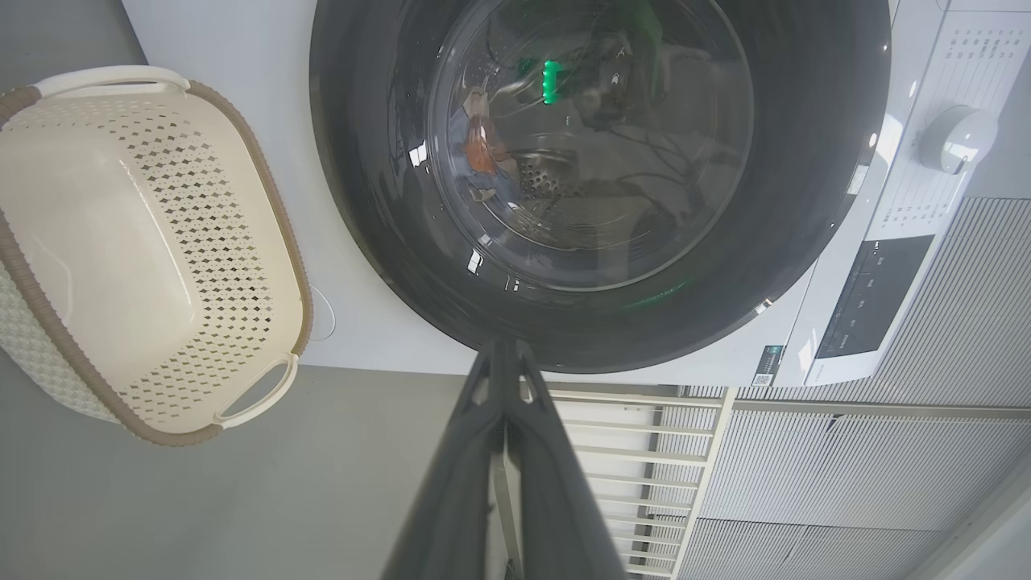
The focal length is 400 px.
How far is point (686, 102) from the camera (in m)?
0.341
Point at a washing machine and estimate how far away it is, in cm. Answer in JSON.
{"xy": [635, 182], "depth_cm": 38.8}
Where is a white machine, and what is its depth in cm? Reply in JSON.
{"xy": [814, 341], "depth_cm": 43.5}
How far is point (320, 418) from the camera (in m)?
0.676
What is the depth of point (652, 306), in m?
0.410
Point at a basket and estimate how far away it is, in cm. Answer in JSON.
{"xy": [155, 300], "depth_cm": 42.6}
